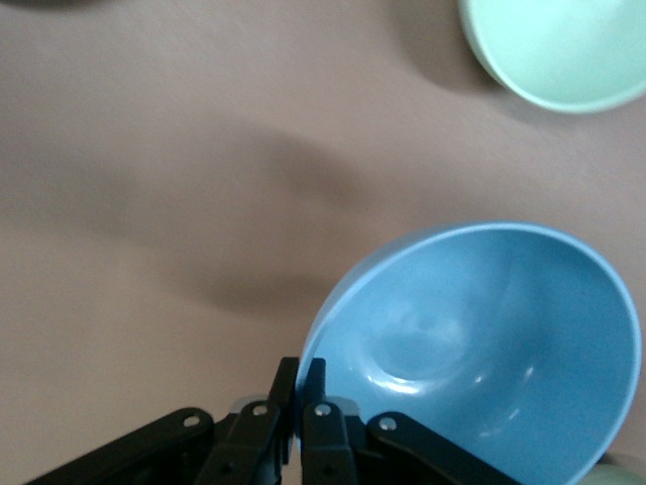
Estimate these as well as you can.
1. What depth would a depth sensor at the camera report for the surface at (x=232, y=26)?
234 mm
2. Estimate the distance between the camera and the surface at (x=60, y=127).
248 mm
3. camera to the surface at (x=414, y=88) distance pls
253 mm
